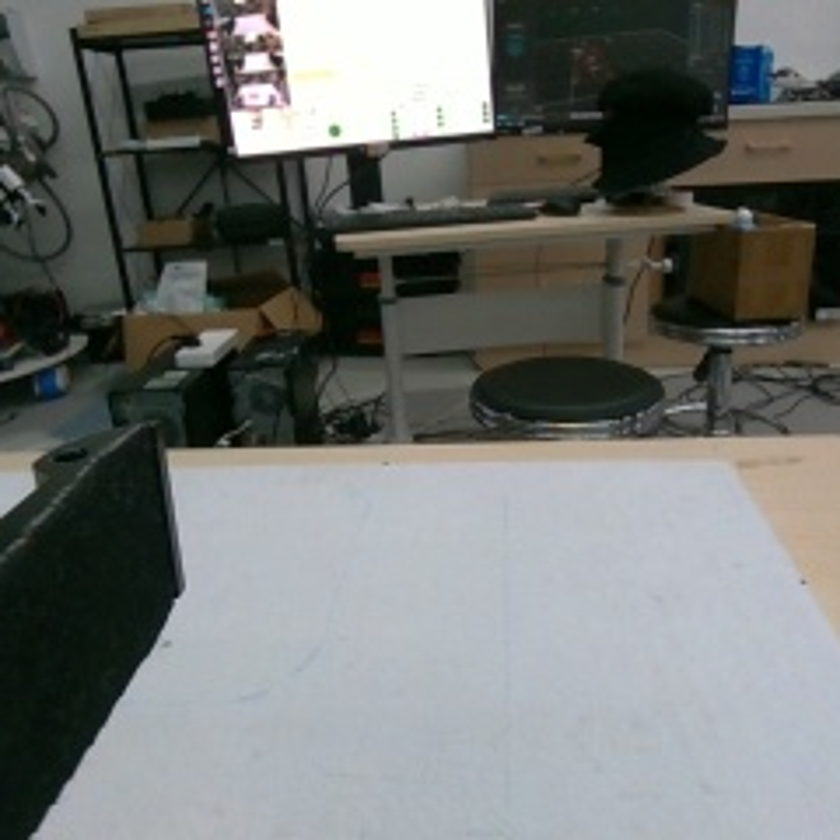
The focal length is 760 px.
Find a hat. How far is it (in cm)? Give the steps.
Location: (649, 138)
Edge pixels: (586, 142), (709, 114)
Size in pixels = sqrt((709 - 586)^2 + (142 - 114)^2) = 126 px
True size ≈ 24.5 cm
Depth = focal length * true size / size in pixels = 760 * 24.5 / 126 = 147.8 cm
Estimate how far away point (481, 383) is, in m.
1.303
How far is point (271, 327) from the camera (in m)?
2.642
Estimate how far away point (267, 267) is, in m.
3.100
